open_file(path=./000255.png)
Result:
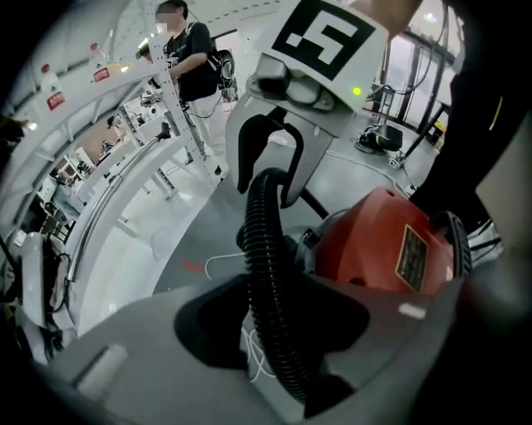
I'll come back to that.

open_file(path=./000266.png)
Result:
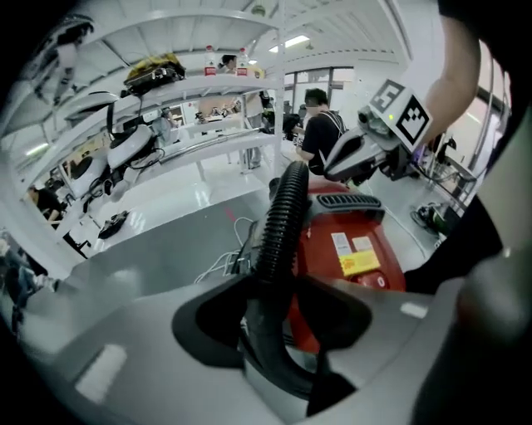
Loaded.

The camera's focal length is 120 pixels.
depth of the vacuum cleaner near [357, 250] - 14.3 centimeters
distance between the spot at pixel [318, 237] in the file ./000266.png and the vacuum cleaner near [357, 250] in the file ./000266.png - 5.7 centimeters
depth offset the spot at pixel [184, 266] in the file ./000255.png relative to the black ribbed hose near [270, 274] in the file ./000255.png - 39.9 centimeters
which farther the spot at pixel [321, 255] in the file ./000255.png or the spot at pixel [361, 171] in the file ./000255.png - The spot at pixel [361, 171] in the file ./000255.png
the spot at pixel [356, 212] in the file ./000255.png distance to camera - 10.6 centimeters
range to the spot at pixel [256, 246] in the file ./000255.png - 9.6 centimeters
